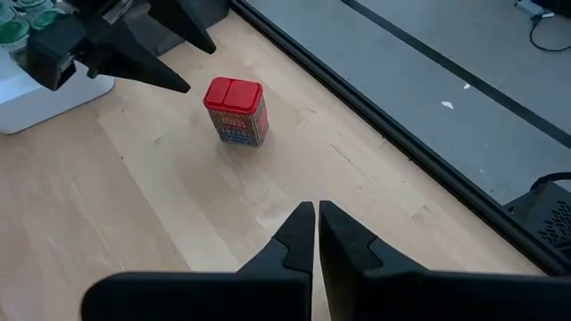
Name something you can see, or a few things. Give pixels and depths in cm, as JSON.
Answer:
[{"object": "red box", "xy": [235, 111], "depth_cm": 33.5}]

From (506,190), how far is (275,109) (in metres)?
1.259

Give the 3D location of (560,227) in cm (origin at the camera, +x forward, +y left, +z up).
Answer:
(59.2, -57.3, -13.9)

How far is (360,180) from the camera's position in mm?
370

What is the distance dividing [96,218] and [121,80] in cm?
23.4

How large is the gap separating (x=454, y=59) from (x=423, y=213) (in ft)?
5.197

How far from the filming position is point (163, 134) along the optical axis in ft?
1.374

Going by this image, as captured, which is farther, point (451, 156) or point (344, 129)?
point (451, 156)

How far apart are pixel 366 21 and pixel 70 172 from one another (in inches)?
70.91

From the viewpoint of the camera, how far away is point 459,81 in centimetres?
150.7

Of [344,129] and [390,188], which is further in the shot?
[344,129]

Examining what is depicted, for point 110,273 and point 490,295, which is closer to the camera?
point 490,295

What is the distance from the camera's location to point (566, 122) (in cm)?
136.3

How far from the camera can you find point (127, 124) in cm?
43.0

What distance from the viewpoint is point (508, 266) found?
12.37 inches

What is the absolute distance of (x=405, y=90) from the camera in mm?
1494

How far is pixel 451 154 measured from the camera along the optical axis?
1.307 metres

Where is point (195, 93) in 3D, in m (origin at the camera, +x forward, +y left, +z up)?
(0.452, 0.141, 0.107)
